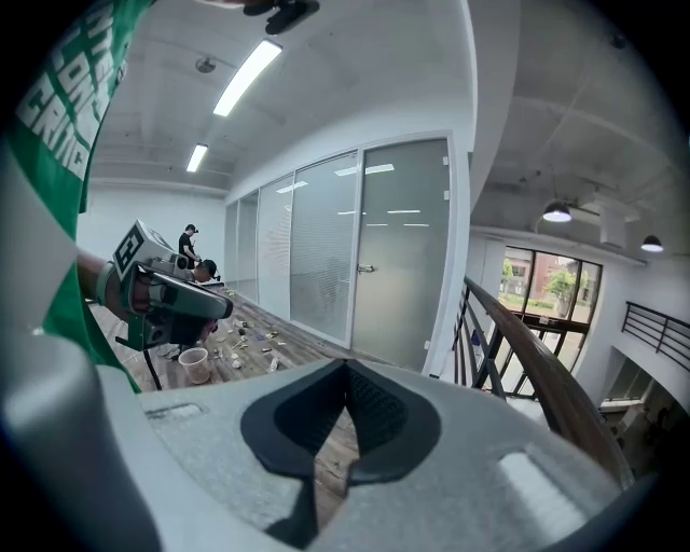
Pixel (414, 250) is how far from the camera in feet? 4.7 ft
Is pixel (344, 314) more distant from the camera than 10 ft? no
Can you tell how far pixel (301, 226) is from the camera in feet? 7.0 ft
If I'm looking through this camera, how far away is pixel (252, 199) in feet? 9.5 ft
